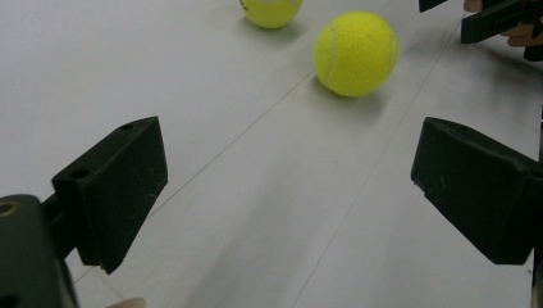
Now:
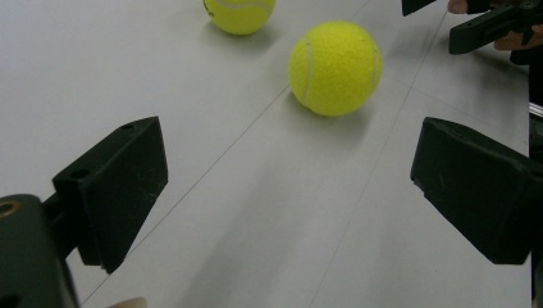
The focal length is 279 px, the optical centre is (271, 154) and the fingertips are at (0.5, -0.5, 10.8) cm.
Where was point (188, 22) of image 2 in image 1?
[224, 17]
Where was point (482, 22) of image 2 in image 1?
[492, 12]
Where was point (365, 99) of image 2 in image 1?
[382, 79]
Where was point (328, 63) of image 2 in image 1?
[349, 45]
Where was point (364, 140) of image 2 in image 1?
[380, 119]
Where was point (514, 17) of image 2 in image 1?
[522, 8]
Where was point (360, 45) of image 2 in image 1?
[378, 30]
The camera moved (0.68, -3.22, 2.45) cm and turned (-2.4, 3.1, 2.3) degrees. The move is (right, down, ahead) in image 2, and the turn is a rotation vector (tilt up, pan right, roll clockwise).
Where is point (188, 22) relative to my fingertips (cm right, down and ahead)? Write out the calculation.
Match in image 1: (224, 17)
Lens distortion: small
With the camera's turn undone = (224, 17) rotated by (2.4, -3.1, -2.3) degrees = (201, 3)
Parallax in y = 3 − 22 = -19 px
Pixels from centre = 3 − 154 = -151 px
Depth = (focal length × move down − pixels from centre × move ahead) / parallax = (279 × (-3.22) − (-151) × 2.45) / (-19) = (-898.38 − (-369.95)) / (-19) = -528.43 / (-19) = 27.8 cm
Right of the camera = (x − centre x) × depth / focal length = (188 − 271) × 27.8 / 279 = -8.3 cm
Down from the camera = (y − centre y) × depth / focal length = (22 − 154) × 27.8 / 279 = -13.2 cm
From the fingertips = (right, down, depth) − fingertips = (-8.3, -13.2, 27.8) − (0.5, -0.5, 10.8) = (-8.8, -12.7, 17.0) cm
Is that point where the fingertips would close? no
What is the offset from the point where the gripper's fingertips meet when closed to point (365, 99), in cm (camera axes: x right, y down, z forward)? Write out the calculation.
Match in image 1: (382, 79)
Lens distortion: small
With the camera's turn undone = (382, 79) rotated by (2.4, -3.1, -2.3) degrees = (363, 64)
Parallax in y = 64 − 99 = -35 px
Pixels from centre = 64 − 154 = -90 px
Depth = (focal length × move down − pixels from centre × move ahead) / parallax = (279 × (-3.22) − (-90) × 2.45) / (-35) = (-898.38 − (-220.5)) / (-35) = -677.88 / (-35) = 19.4 cm
Right of the camera = (x − centre x) × depth / focal length = (365 − 271) × 19.4 / 279 = 6.5 cm
Down from the camera = (y − centre y) × depth / focal length = (99 − 154) × 19.4 / 279 = -3.8 cm
From the fingertips = (right, down, depth) − fingertips = (6.5, -3.8, 19.4) − (0.5, -0.5, 10.8) = (6.0, -3.3, 8.6) cm
Is that point where the fingertips would close? no
